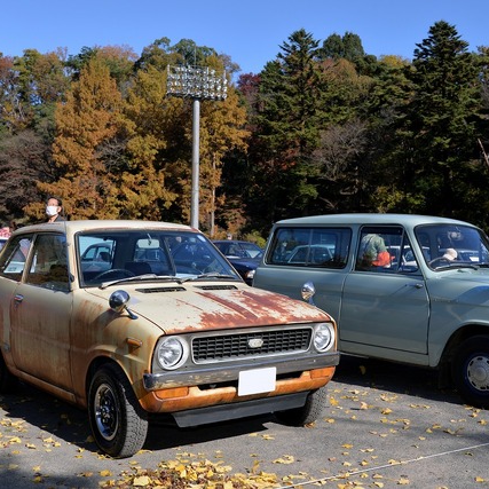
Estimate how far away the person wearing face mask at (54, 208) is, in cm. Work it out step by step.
Endpoints: (54, 197), (54, 222)
Physical size ≈ 36.1 cm
Size in pixels = 222 − 197 = 25 px
Focal length ≈ 660 px
Distance from the camera = focal length × physical size ÷ size in pixels = 660 × 36.1 ÷ 25 = 953.0 cm
